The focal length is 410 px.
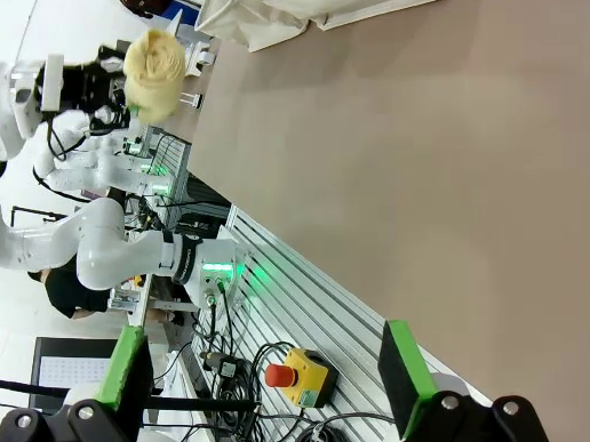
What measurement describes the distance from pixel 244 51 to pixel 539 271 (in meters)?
0.830

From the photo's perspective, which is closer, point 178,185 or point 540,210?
point 540,210

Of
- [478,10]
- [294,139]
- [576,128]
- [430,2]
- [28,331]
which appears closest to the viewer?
[576,128]

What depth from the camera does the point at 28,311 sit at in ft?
13.516

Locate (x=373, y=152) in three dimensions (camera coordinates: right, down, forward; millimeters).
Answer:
(84, -73, 437)

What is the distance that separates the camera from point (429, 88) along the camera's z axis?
37.8 centimetres

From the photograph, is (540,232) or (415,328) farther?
(415,328)

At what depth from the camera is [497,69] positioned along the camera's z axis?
1.008 ft

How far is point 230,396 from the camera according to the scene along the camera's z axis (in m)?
0.898

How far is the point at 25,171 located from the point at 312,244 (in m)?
5.130

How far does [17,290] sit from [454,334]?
545.7 centimetres

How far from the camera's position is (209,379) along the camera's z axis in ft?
3.335

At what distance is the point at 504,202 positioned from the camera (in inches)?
11.33

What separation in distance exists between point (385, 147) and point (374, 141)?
0.075ft

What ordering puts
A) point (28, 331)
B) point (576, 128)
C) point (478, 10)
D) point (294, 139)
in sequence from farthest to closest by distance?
1. point (28, 331)
2. point (294, 139)
3. point (478, 10)
4. point (576, 128)

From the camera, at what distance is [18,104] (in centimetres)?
47.5

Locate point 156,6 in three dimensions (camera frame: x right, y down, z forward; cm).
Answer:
(-162.6, -259.7, 437.6)

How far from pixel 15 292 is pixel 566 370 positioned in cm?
553.4

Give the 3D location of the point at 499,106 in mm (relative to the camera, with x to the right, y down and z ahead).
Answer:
(166, -93, 304)

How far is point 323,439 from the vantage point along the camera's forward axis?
0.594 meters

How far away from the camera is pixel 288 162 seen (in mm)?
605

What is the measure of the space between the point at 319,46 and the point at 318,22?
3.8cm

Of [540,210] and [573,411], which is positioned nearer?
[573,411]
